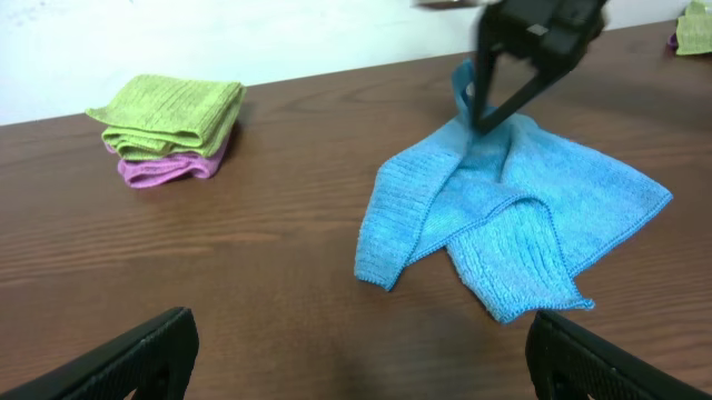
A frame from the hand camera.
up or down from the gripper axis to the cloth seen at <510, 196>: down
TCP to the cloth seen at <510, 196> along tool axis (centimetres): 19
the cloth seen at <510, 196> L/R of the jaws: right
